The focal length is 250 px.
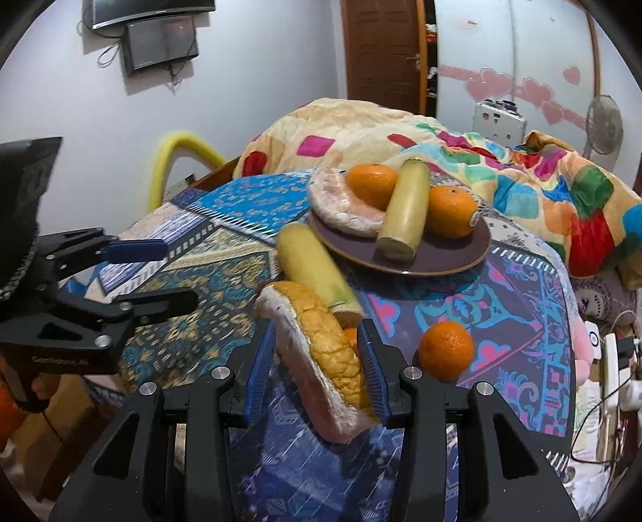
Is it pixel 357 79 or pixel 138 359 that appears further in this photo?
pixel 357 79

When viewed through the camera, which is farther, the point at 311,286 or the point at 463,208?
the point at 463,208

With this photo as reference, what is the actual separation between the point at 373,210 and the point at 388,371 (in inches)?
7.35

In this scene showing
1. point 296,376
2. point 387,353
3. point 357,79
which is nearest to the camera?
point 387,353

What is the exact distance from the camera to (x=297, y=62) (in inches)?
61.33

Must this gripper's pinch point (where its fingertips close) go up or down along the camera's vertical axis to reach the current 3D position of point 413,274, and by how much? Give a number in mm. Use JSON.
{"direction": "up", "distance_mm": 30}

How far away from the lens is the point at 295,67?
1.567 m

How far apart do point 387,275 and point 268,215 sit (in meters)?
0.165

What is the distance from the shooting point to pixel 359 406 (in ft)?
0.302

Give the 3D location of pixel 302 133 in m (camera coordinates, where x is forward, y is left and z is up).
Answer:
(0.638, 0.030, 0.378)

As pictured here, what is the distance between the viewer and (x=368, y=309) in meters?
0.180

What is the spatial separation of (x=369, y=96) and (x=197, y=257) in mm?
2731

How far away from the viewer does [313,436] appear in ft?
0.372

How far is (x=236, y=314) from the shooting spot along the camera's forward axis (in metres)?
0.186

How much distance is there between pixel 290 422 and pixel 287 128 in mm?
761

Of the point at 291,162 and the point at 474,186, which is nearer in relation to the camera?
the point at 474,186

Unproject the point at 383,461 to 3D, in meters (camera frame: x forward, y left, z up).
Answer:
(0.099, -0.038, -0.105)

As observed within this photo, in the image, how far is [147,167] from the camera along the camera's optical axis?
0.961 meters

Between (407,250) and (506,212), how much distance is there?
39.4 cm

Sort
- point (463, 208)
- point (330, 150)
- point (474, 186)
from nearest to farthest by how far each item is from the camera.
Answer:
point (463, 208)
point (474, 186)
point (330, 150)

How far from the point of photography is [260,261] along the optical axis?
9.14 inches

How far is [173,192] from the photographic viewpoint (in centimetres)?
114.9

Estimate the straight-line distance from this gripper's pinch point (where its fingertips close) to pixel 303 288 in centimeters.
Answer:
2.6

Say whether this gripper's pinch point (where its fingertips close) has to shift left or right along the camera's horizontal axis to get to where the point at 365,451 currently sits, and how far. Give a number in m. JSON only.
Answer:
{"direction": "right", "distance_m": 0.027}

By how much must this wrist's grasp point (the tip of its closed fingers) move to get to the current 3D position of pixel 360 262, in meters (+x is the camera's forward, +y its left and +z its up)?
(0.057, -0.035, 0.040)

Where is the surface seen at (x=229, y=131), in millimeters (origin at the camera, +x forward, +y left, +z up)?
(1330, 525, 849)

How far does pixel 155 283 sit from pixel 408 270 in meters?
0.241
